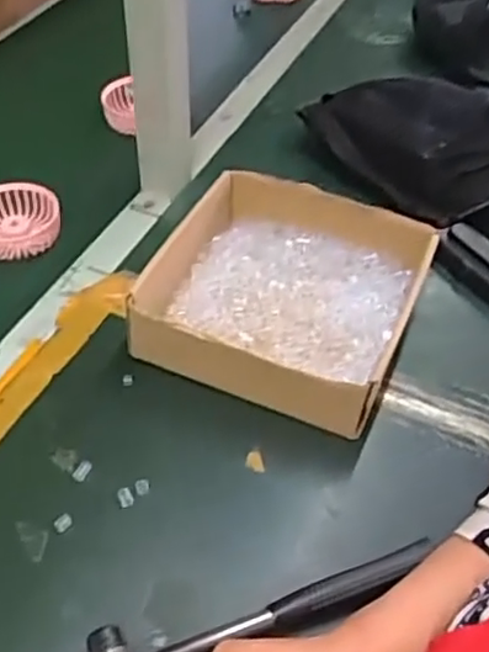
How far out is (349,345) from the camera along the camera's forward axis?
2.004 feet

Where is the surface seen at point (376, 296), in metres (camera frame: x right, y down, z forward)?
(0.115, -0.025, 0.645)

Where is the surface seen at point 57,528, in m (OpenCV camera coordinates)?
(-0.130, 0.140, 0.502)

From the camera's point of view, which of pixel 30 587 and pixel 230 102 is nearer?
pixel 30 587

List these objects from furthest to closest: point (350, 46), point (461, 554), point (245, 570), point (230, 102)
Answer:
point (350, 46), point (230, 102), point (245, 570), point (461, 554)

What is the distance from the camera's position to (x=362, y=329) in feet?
2.030

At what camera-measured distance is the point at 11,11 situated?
3.286 feet

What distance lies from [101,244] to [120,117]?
221 millimetres

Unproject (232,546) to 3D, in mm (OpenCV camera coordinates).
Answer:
(-9, 153, 504)

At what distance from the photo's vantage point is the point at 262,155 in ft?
2.683

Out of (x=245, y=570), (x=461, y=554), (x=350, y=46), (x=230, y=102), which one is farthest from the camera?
(x=350, y=46)

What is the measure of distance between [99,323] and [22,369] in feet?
0.252

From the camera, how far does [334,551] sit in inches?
19.60

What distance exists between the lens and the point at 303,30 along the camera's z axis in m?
1.004

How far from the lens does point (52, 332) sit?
2.066 ft

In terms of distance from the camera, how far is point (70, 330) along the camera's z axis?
629 mm

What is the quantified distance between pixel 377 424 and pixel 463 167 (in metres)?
0.308

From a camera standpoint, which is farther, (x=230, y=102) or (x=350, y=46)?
(x=350, y=46)

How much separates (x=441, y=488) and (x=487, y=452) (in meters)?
0.052

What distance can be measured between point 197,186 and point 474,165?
0.917ft

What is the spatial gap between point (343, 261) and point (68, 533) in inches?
13.46

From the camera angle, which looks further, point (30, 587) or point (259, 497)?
point (259, 497)

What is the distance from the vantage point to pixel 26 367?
59.9 cm
